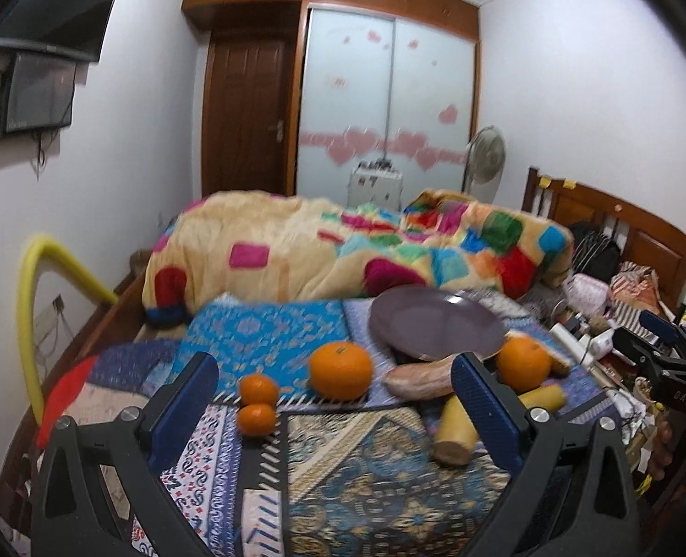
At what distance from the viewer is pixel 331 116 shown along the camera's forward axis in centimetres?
187.2

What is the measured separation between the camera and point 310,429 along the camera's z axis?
21.7cm

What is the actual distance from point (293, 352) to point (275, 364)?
0.091 feet

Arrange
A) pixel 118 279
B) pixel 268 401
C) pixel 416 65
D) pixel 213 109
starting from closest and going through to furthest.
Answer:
pixel 268 401 → pixel 118 279 → pixel 416 65 → pixel 213 109

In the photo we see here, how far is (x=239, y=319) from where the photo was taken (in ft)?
1.181

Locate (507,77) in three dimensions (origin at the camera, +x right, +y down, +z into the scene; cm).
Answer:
(127.1, -151.9, 144.8)

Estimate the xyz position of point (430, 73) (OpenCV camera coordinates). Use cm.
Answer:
(72.0, -165.6, 175.9)

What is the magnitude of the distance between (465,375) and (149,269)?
738 mm

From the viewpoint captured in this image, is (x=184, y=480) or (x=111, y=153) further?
(x=111, y=153)

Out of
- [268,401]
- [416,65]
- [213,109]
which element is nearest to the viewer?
[268,401]

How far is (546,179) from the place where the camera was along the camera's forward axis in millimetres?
1321

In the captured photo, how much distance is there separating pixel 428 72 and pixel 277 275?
7.193 feet

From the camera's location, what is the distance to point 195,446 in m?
0.179

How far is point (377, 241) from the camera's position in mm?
813

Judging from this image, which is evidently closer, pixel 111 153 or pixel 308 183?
pixel 111 153

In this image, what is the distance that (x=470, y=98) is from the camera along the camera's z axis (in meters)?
1.877

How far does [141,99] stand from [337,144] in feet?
4.868

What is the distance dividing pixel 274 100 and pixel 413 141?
4.402ft

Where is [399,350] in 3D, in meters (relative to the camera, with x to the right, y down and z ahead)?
(0.063, 0.079, 0.299)

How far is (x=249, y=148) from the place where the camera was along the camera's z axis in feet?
7.803

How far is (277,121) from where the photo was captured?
2300 millimetres

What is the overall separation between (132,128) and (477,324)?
1930 mm

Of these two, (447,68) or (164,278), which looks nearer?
(164,278)
